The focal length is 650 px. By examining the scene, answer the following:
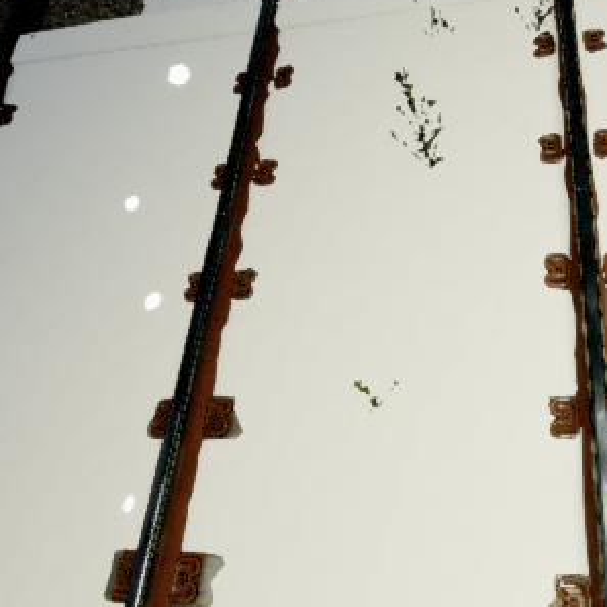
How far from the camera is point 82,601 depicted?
3.48 metres

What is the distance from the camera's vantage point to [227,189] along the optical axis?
4.06 m

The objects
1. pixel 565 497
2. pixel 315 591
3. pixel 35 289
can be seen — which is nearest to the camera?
pixel 565 497

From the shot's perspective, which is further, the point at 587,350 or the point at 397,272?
the point at 397,272

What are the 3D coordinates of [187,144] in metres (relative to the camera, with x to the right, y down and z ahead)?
(-0.76, -1.10, 4.59)

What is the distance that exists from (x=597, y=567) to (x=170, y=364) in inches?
95.3

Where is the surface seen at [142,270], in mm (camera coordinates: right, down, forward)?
(-953, -219, 4238)

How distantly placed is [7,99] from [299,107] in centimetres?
252

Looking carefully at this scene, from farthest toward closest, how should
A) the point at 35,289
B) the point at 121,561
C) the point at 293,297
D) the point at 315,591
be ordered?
the point at 35,289 > the point at 293,297 > the point at 121,561 > the point at 315,591

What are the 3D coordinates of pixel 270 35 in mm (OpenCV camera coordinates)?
(-209, -1944, 4705)

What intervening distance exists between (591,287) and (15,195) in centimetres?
395

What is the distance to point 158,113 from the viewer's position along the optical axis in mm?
4806

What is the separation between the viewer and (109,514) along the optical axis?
361 centimetres

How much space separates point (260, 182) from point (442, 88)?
131 cm

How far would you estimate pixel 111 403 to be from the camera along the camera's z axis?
12.8 ft

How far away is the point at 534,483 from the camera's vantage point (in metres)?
2.90

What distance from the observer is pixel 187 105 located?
475 cm

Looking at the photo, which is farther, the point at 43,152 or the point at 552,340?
the point at 43,152

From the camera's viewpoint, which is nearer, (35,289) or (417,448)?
(417,448)

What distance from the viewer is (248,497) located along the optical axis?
338cm

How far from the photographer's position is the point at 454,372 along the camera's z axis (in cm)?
325

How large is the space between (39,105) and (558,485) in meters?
4.61

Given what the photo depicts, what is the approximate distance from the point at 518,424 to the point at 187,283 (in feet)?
6.93
